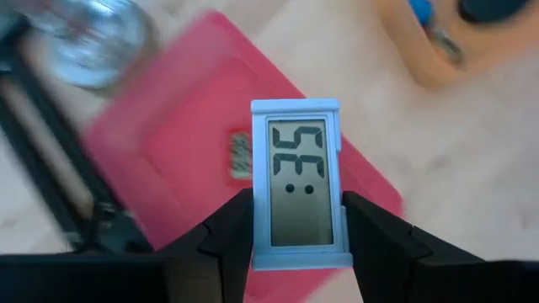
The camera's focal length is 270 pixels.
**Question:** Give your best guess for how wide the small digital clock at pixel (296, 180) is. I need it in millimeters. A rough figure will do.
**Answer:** 33 millimeters

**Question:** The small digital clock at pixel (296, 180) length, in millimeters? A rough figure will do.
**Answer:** 64 millimeters

